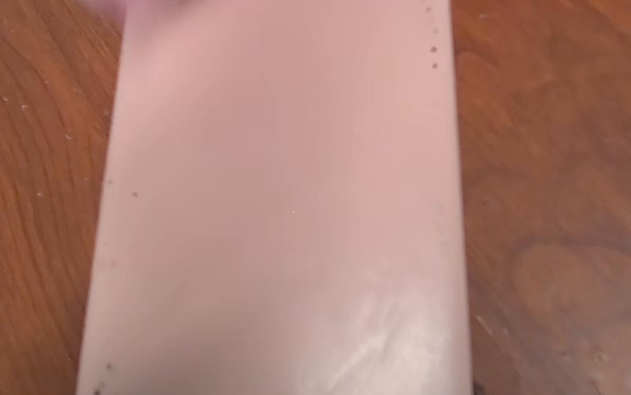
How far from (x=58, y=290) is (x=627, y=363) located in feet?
0.465

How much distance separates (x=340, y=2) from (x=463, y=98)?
1.61 inches

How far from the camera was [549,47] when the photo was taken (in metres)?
0.119

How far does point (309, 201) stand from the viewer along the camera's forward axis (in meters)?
0.093

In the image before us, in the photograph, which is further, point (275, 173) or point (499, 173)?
point (499, 173)

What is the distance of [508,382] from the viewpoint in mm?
111

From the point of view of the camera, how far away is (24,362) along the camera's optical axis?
131 millimetres

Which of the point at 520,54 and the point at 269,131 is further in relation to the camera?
the point at 520,54

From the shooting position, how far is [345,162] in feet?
0.310

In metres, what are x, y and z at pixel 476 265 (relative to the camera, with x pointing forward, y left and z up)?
(0.115, -0.037, -0.014)

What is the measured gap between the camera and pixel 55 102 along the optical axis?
14.3 centimetres

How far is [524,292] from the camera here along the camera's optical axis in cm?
11.3

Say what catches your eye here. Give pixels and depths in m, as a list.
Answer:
- beige-pink eyeglass case (276,193): 0.094 m

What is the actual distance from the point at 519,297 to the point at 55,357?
12.1 centimetres

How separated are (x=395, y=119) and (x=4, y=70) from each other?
0.446 ft

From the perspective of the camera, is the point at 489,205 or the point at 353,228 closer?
the point at 353,228

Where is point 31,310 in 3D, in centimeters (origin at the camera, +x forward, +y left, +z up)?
(13.3, 8.2, -3.0)

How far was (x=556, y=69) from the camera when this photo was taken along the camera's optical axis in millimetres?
118
